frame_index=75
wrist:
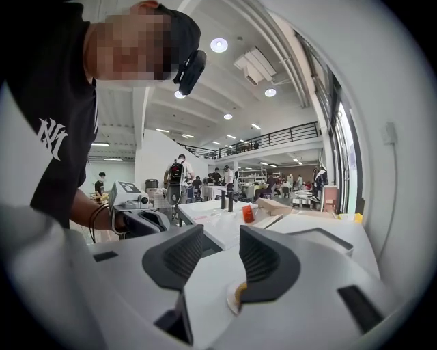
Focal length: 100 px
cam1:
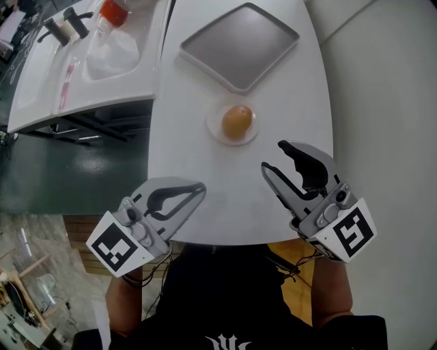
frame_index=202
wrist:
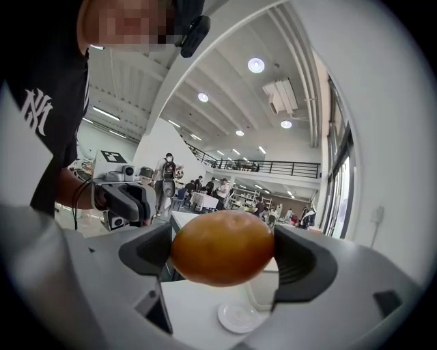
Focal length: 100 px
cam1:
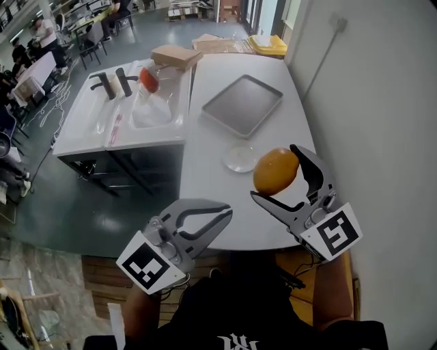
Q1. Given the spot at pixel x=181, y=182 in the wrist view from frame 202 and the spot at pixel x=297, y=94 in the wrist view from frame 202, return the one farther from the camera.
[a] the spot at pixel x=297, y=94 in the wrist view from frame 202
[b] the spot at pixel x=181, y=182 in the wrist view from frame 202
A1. b

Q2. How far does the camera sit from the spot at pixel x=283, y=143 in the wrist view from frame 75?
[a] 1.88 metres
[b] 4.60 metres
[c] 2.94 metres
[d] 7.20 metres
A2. b

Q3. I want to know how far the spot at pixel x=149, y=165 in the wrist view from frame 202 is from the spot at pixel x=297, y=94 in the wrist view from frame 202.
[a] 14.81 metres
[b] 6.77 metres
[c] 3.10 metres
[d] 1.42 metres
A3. b

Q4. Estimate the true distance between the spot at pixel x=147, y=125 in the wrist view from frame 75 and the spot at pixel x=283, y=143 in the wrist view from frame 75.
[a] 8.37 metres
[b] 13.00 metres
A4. a

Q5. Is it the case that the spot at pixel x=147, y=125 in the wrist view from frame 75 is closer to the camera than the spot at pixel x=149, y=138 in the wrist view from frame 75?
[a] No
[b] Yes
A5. a

